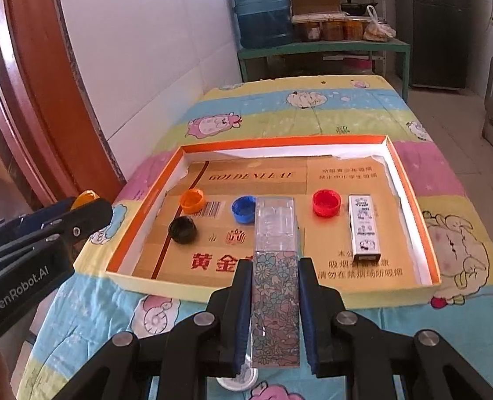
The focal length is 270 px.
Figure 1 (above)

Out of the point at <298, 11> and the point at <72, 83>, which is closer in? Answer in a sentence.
That would be the point at <72, 83>.
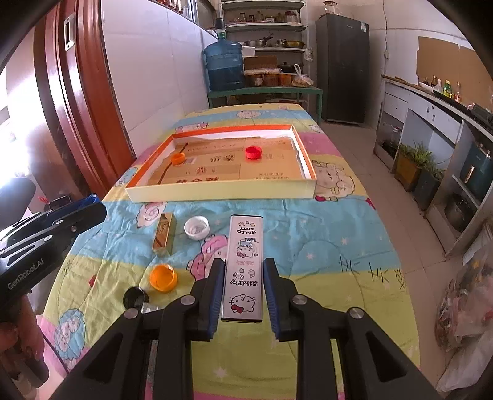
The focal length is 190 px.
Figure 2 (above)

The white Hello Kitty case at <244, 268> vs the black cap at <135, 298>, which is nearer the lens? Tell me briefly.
Going with the white Hello Kitty case.
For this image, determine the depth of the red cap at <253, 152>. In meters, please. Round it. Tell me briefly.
Looks like 0.35m.
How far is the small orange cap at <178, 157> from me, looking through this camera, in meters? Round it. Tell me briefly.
Approximately 0.37m.
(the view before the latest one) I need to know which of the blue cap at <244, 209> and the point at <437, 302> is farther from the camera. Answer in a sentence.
The blue cap at <244, 209> is the farther one.
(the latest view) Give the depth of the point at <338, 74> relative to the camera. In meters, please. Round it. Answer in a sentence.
I'd say 1.52m.
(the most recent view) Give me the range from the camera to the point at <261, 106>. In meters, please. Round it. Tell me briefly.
Roughly 0.68m from the viewpoint.
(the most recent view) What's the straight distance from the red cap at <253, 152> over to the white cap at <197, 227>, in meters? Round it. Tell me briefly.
Around 0.19m.
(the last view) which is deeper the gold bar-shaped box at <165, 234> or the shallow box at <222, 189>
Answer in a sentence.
The shallow box is the farther one.
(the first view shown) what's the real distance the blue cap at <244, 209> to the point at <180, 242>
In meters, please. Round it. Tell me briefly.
About 0.08m apart.
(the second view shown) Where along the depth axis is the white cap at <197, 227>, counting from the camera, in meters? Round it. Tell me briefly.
Roughly 0.23m from the viewpoint.
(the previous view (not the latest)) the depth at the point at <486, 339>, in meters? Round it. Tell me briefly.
Roughly 0.13m.
